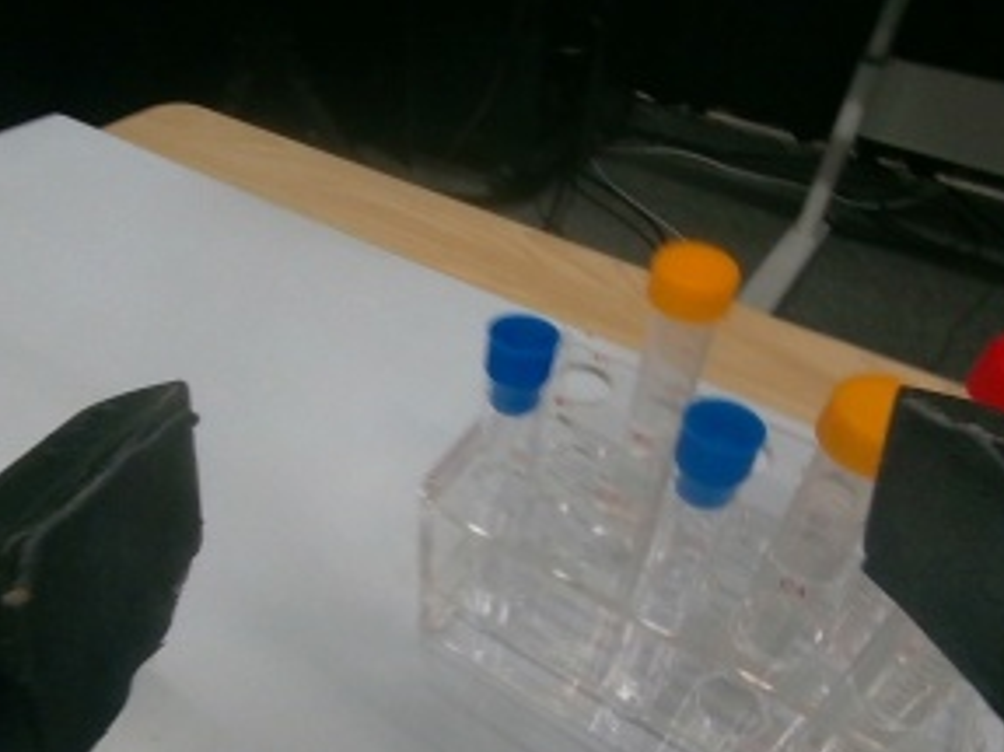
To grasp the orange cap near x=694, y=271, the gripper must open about 2.0 cm.
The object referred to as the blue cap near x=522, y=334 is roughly 2.2 cm long.
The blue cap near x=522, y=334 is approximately 1.4 cm in width.
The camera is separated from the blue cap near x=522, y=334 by 17.0 cm.
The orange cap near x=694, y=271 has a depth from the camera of 18.4 cm.
